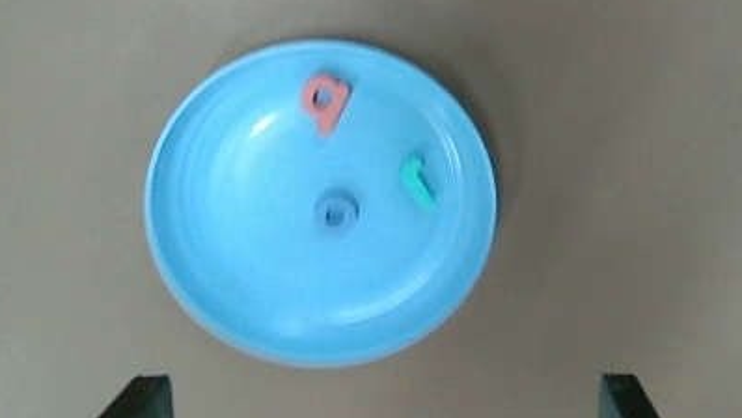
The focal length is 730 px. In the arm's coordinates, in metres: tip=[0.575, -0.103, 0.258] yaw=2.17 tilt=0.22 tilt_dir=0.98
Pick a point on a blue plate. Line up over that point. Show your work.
Blue plate: pixel (319, 202)
Going straight down, the gripper lands at: (376, 93)
Error right in the image ≈ -0.036 m
Error up in the image ≈ -0.064 m
Image right, in the arm's axes = (cos(yaw), sin(yaw)) = (cos(2.17), sin(2.17)) = (-0.564, 0.826)
Image up, in the arm's axes = (-sin(yaw), cos(yaw)) = (-0.826, -0.564)
Move = error right × image right + error up × image up = -0.036 × (-0.564, 0.826) + (-0.064) × (-0.826, -0.564) = (0.073, 0.006) m
New position = tip + move = (0.575, -0.103) + (0.073, 0.006) = (0.648, -0.097) m
Distance to move = √(0.073² + 0.006²) = 0.073 m
Already lined up (within 0.02 m)? 0.073 ≥ 0.02, so no
